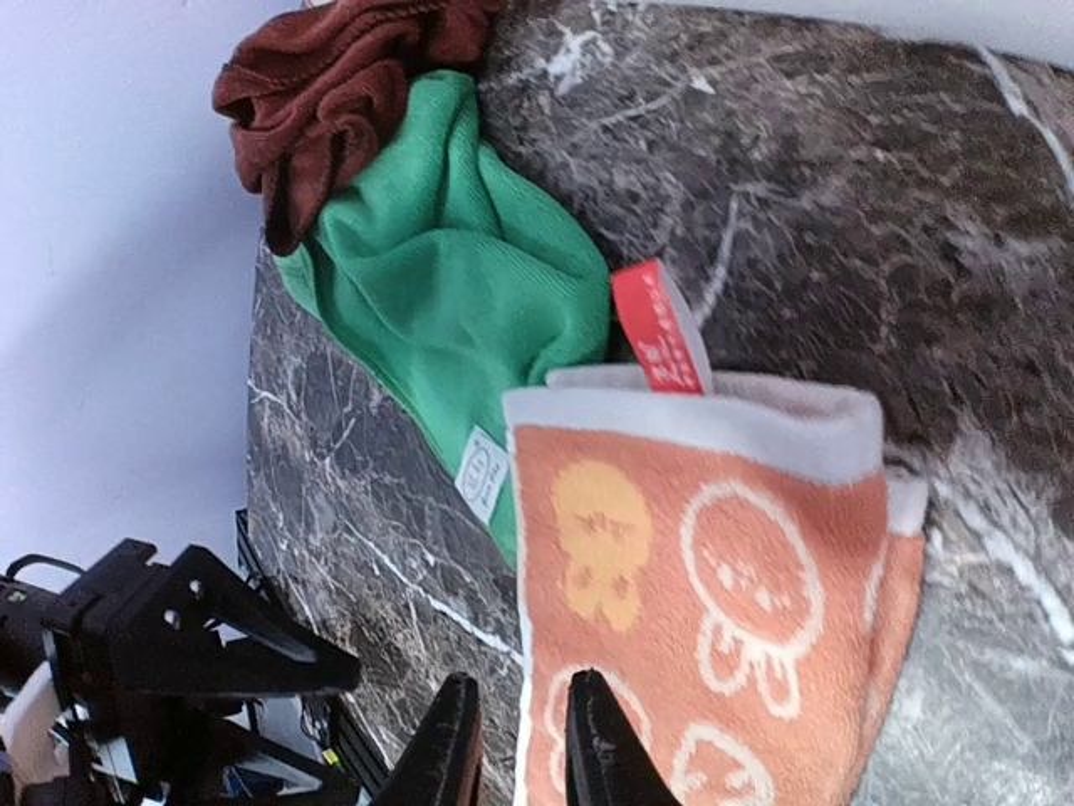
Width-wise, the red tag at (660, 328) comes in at 1.7 centimetres.
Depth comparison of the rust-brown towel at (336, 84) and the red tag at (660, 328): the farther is the rust-brown towel.
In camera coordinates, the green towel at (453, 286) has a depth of 22.1 centimetres.
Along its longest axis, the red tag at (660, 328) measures 3.6 centimetres.
